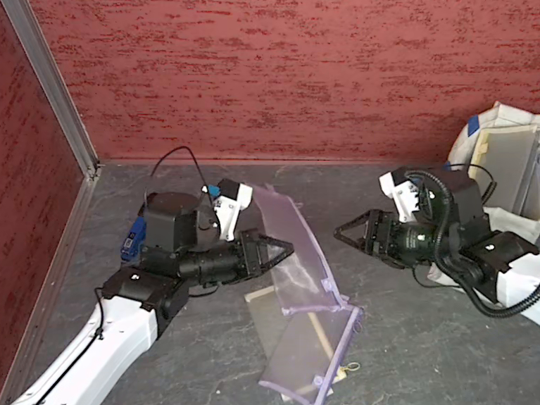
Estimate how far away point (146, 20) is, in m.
0.975
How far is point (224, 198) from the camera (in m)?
0.720
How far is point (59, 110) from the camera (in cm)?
110.8
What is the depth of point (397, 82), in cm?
108.1
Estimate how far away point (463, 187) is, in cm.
63.6
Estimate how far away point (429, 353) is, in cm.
93.5
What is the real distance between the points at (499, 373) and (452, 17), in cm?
66.2
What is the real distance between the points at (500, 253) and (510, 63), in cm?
58.5
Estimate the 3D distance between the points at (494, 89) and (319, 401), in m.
0.738
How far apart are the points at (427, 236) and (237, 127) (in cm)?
61.4
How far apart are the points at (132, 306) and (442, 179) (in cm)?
39.1
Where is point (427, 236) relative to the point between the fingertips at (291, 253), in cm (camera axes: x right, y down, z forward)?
19.2, -2.8, -5.1
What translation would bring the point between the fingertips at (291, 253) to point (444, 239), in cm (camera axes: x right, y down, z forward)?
20.1, -2.6, -11.3
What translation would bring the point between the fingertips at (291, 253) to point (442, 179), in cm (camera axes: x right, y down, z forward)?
19.0, -10.2, -14.3
